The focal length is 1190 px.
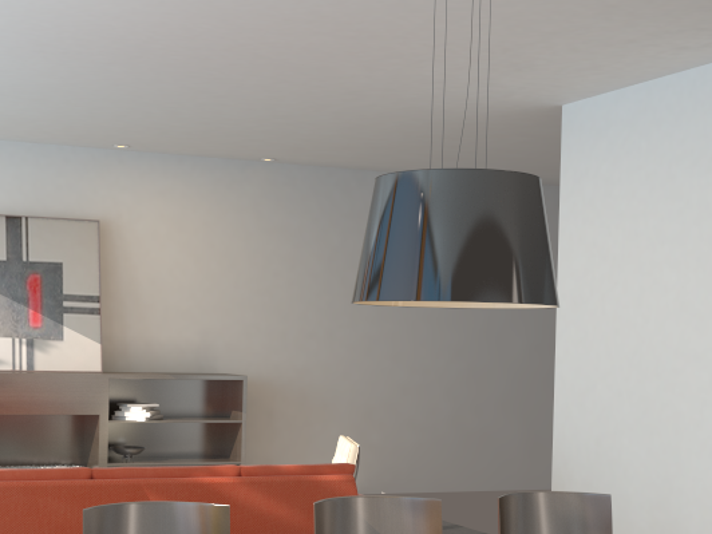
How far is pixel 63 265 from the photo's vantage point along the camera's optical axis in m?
10.1

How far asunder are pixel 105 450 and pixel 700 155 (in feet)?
17.2

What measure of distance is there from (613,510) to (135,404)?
4.17 m

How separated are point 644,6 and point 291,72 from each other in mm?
2308

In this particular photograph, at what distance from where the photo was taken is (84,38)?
21.7 ft

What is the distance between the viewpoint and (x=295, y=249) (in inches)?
444

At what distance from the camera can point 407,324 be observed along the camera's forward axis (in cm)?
1180

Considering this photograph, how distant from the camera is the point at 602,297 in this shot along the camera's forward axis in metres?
7.91

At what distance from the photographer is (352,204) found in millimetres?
11586

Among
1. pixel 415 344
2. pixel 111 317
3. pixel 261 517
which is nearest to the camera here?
pixel 261 517

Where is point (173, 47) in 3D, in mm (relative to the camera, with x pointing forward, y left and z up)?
(6827, 1049, 1255)

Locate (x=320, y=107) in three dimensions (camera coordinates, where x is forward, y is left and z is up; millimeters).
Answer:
(8563, 260, 1129)

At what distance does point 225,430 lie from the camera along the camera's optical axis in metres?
10.6

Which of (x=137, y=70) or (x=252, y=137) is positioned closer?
(x=137, y=70)

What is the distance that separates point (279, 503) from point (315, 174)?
589 cm

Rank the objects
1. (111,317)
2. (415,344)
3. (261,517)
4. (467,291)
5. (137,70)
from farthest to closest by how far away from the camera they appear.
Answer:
1. (415,344)
2. (111,317)
3. (137,70)
4. (261,517)
5. (467,291)

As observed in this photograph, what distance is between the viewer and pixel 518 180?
10.4 feet

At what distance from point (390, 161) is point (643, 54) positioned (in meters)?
4.30

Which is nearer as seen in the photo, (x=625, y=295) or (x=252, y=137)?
(x=625, y=295)

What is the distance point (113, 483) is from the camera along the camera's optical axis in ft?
18.1

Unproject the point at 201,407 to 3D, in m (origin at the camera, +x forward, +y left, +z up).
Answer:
(10.64, 1.40, -1.27)

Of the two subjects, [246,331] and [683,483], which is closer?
[683,483]

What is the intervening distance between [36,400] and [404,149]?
3776 mm
